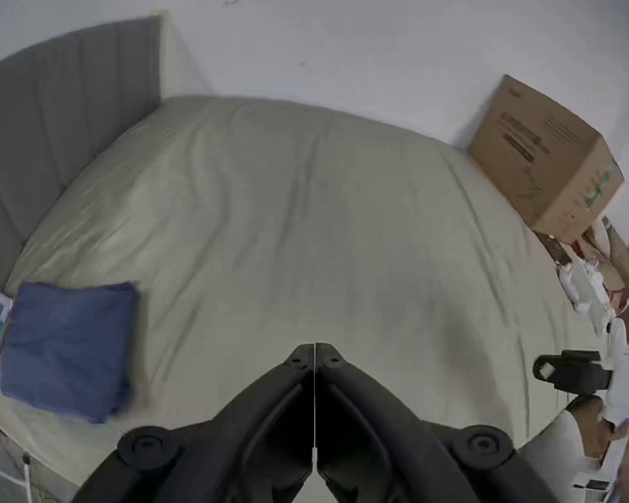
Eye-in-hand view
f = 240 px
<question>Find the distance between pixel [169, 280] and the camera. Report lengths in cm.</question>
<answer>30.7cm</answer>
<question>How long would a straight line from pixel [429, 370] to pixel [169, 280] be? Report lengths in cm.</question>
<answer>39.2cm</answer>
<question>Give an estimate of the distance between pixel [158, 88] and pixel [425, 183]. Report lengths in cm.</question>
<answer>105.5cm</answer>
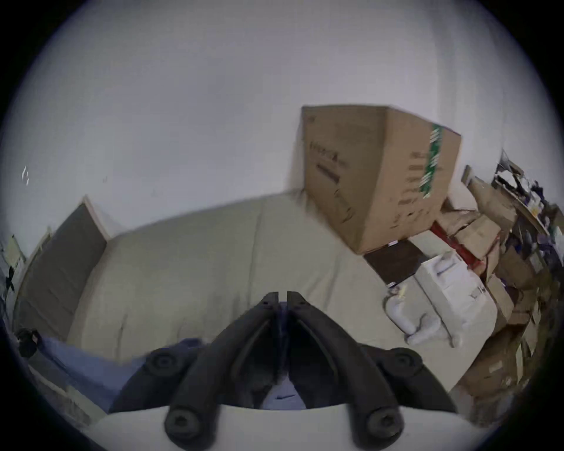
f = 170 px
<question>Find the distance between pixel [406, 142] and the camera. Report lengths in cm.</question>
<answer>35.1cm</answer>
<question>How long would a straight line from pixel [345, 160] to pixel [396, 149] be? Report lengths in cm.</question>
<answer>19.5cm</answer>
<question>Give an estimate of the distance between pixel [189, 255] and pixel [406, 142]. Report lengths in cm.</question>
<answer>89.8cm</answer>
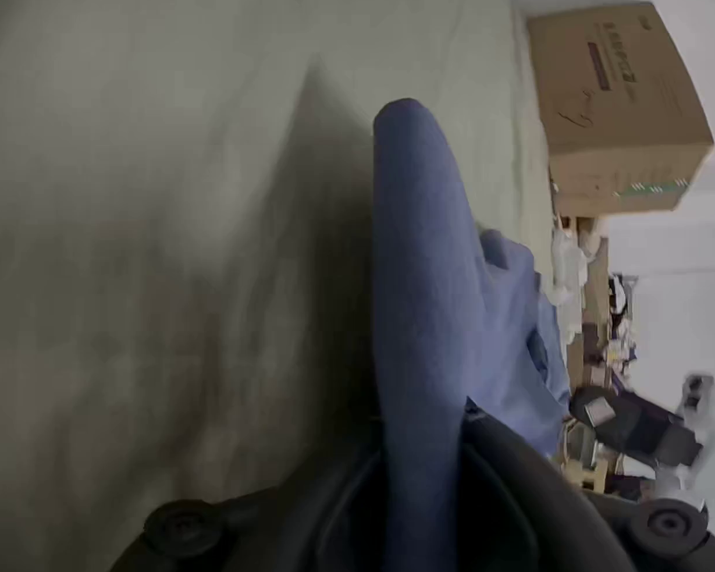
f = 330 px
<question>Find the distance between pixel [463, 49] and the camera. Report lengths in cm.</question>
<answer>18.8cm</answer>
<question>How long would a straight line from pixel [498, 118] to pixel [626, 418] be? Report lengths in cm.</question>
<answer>28.7cm</answer>
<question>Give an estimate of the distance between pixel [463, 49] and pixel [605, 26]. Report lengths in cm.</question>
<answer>105.2cm</answer>
